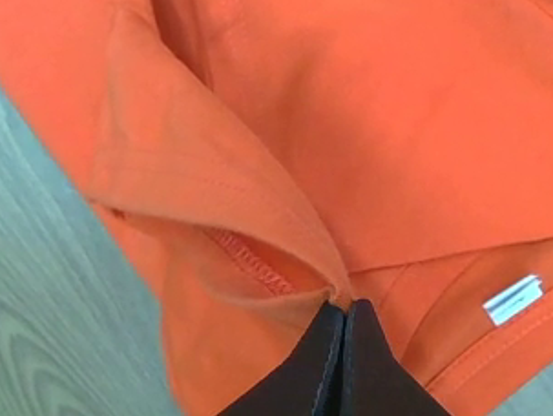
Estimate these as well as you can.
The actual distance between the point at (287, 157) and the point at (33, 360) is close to 151 millimeters.
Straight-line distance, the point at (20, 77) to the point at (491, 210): 211 millimeters.
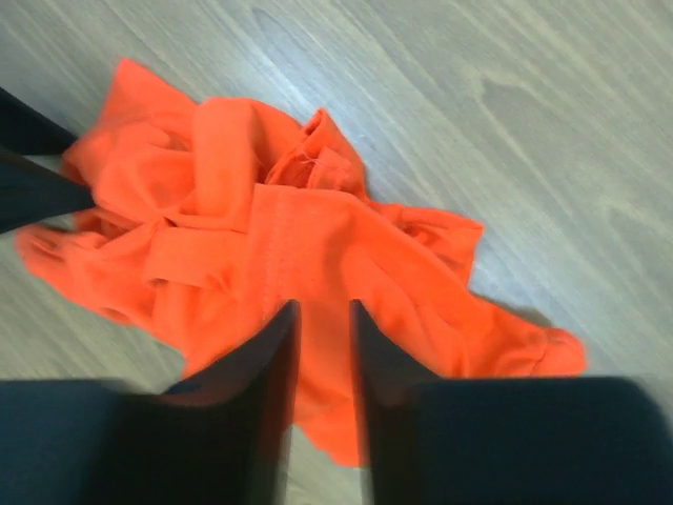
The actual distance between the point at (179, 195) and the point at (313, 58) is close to 121 millimeters.
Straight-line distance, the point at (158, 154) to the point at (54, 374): 196 millimeters.
